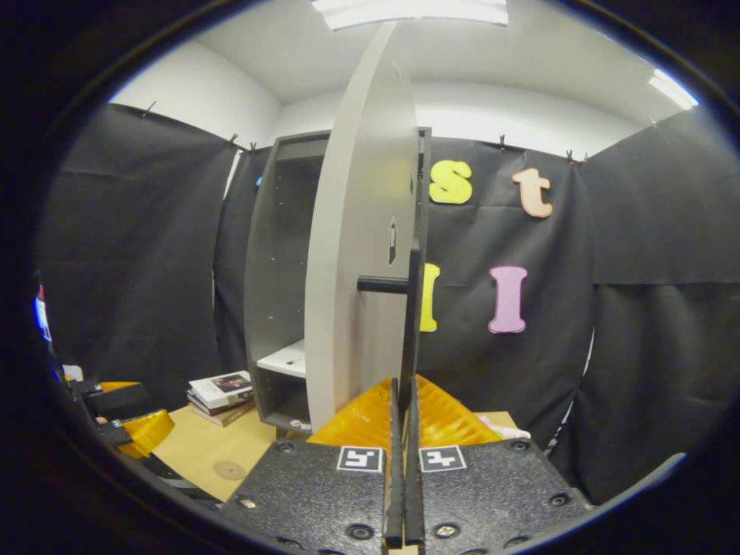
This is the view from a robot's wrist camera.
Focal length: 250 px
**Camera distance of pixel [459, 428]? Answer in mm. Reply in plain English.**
The camera is 73 mm from pixel [459, 428].

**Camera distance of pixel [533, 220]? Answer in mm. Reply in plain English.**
The camera is 440 mm from pixel [533, 220].

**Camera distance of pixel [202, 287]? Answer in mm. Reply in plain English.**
The camera is 515 mm from pixel [202, 287].

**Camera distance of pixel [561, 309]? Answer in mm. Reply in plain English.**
The camera is 425 mm from pixel [561, 309].

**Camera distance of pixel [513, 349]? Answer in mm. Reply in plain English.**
The camera is 444 mm from pixel [513, 349].

